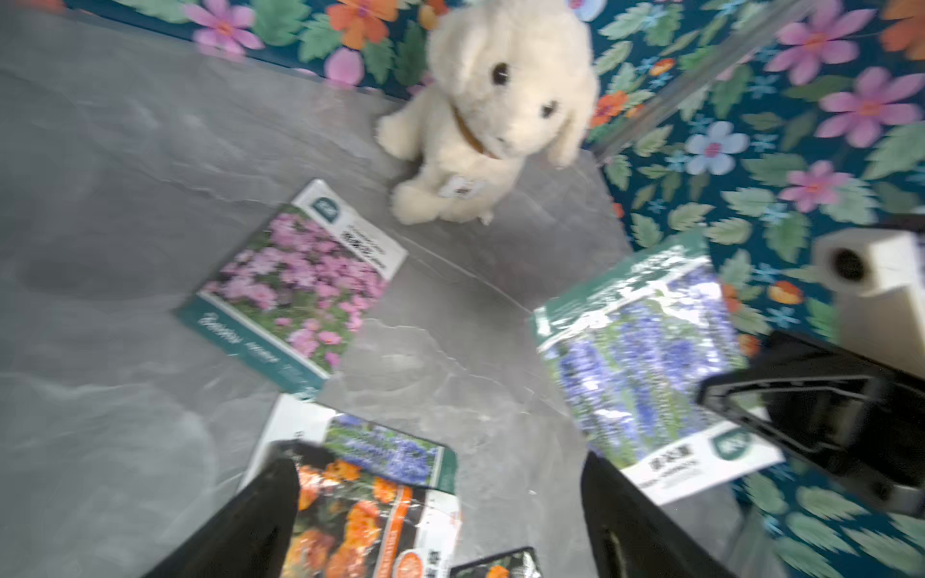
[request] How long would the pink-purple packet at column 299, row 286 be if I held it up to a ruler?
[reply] 6.5 inches
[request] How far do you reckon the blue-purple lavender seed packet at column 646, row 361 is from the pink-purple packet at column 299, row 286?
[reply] 10.6 inches
